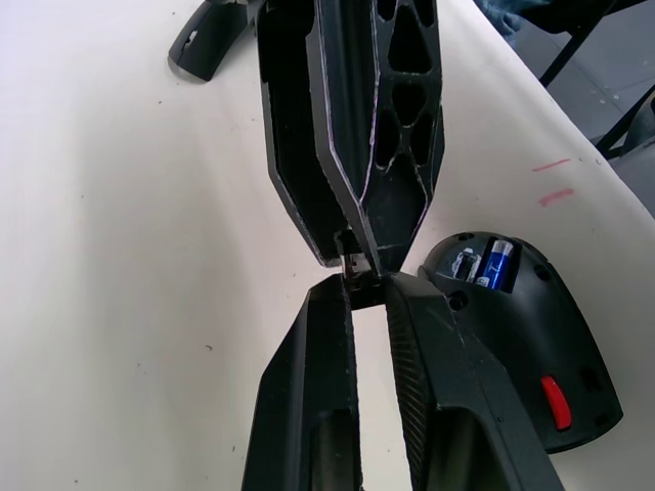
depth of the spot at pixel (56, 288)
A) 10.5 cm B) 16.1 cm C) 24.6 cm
C) 24.6 cm

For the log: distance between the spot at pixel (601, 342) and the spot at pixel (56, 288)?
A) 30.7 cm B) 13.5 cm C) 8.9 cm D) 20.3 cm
A) 30.7 cm

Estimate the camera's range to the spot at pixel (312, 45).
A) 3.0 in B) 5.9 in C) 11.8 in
A) 3.0 in

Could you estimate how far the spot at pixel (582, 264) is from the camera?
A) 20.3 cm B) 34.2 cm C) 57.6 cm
A) 20.3 cm

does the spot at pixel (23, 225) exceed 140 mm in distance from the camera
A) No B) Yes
B) Yes

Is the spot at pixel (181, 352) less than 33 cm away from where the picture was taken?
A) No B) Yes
B) Yes

